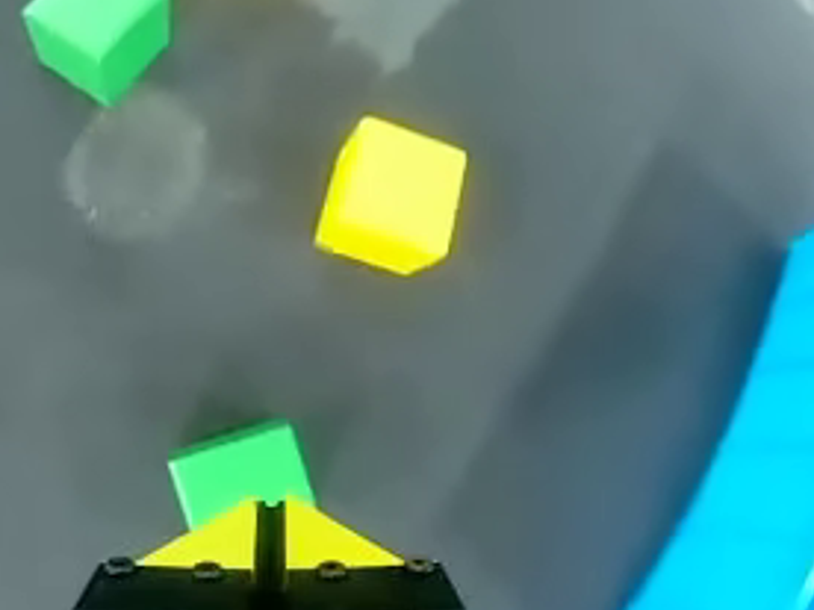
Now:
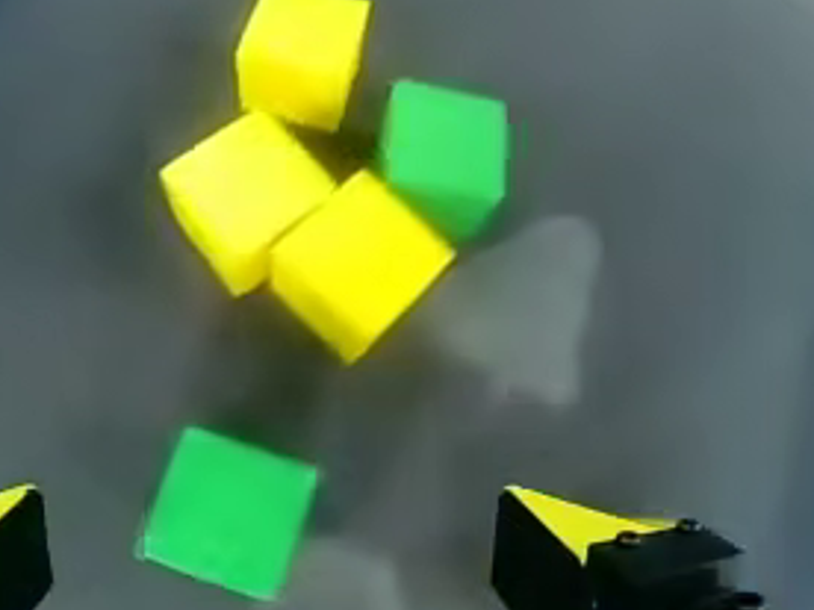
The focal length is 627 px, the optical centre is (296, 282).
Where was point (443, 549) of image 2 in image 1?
[251, 131]
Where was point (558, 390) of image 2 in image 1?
[391, 59]
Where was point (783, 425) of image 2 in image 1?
[609, 199]
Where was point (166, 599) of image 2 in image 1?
[20, 104]
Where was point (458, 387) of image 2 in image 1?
[306, 26]
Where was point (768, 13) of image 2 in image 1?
out of view
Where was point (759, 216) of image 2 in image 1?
[630, 44]
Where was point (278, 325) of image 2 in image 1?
out of view
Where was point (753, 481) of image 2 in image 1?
[565, 225]
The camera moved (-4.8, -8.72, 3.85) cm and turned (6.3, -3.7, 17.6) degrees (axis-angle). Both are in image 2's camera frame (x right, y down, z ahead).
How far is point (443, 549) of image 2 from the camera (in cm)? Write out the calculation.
In image 1: (251, 131)
Lens distortion: too large to triangulate
Depth by eye ~ 14.3 cm
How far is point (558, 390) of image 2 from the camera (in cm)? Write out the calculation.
In image 1: (391, 59)
Lens distortion: too large to triangulate
Depth by eye ~ 15.6 cm
